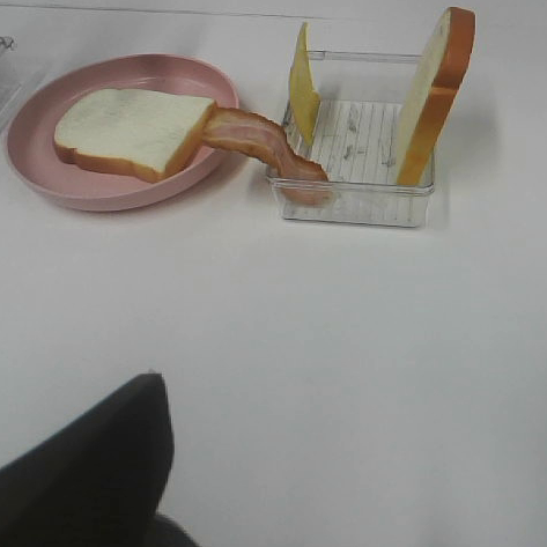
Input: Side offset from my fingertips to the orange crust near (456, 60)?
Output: Around 7.3 cm to the right.
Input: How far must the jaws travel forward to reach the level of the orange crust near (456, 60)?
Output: 32.2 cm forward.
